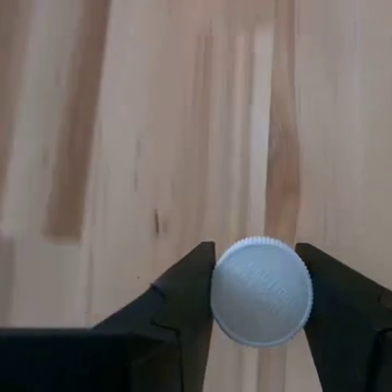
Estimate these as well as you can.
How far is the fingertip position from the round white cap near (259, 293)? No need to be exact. ~2 centimeters.
